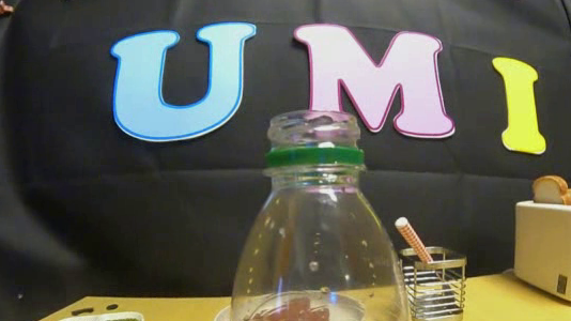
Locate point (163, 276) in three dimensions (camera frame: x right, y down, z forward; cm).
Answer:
(-25.0, 24.8, 63.1)

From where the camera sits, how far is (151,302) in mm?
561

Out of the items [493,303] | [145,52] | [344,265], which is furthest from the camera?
[145,52]

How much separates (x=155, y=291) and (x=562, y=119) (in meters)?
1.184

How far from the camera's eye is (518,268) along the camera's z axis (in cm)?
51.4

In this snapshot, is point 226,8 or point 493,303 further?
point 226,8

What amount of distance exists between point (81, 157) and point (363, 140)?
0.587 metres

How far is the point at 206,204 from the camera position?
65.6 cm

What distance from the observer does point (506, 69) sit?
0.799 metres

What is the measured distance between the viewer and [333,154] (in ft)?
0.332

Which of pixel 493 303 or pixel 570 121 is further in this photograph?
pixel 570 121

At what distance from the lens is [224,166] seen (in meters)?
0.672

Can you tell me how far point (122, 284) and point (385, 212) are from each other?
570mm

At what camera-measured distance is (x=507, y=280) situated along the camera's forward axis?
1.695ft

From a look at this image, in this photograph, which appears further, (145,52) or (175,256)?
(145,52)

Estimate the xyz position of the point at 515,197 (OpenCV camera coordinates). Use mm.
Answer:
(559, 76, 723)

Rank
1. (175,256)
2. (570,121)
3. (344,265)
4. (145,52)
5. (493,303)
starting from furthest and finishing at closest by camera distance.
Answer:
1. (570,121)
2. (145,52)
3. (175,256)
4. (493,303)
5. (344,265)

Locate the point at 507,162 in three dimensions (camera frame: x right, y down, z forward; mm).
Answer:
(535, -23, 740)

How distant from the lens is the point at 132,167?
2.169 ft

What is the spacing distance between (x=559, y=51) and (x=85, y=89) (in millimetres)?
1354

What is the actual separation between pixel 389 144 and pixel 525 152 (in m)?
0.395

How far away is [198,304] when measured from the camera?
54.3 centimetres

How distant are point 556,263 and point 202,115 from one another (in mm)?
702
